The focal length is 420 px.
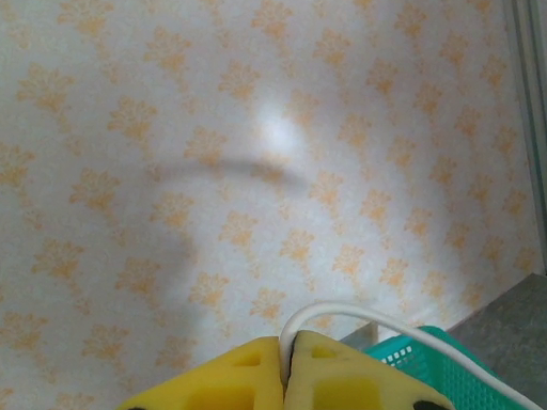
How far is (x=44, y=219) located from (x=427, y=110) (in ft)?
1.846

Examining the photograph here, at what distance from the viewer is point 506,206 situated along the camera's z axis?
762mm

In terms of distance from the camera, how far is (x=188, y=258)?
0.561 m

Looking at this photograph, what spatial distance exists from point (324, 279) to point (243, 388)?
58.6 cm

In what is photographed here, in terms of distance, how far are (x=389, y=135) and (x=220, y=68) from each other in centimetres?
27.6

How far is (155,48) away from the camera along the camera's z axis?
50.0 centimetres

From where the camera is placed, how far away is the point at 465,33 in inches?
25.91

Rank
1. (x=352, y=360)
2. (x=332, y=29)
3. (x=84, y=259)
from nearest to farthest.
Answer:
1. (x=352, y=360)
2. (x=84, y=259)
3. (x=332, y=29)

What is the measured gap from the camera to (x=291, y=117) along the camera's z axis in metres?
0.578

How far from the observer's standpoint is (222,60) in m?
0.532

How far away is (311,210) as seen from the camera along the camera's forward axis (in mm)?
616

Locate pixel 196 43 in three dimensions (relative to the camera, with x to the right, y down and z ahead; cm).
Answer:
(-9.5, -19.9, 51.6)

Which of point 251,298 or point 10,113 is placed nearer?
point 10,113

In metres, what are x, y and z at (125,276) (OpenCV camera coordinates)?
(-0.186, 0.089, 0.535)

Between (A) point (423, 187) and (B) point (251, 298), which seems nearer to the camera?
(B) point (251, 298)

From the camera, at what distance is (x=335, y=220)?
0.634 m

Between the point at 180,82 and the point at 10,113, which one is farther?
the point at 180,82

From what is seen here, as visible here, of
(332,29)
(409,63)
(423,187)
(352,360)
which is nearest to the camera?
(352,360)

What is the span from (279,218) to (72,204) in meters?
0.265

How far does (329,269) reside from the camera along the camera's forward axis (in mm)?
645

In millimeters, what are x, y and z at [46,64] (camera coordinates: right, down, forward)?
(-249, -154, 464)

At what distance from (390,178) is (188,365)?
1.337 ft

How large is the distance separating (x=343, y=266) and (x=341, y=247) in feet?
0.105
